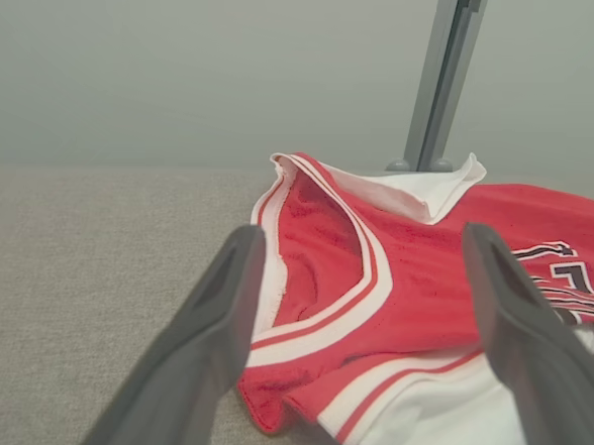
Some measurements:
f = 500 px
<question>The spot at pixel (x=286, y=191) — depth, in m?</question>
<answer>0.329 meters</answer>
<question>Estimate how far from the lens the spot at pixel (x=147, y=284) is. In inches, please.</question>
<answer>10.7 inches</answer>
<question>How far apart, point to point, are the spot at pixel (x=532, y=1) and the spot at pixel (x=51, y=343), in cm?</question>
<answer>69.6 centimeters</answer>
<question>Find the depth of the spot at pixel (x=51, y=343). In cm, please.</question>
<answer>23.5 centimeters</answer>
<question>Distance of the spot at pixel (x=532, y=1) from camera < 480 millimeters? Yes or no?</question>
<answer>no</answer>
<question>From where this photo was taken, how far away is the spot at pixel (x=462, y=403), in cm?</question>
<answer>20.7 centimeters</answer>
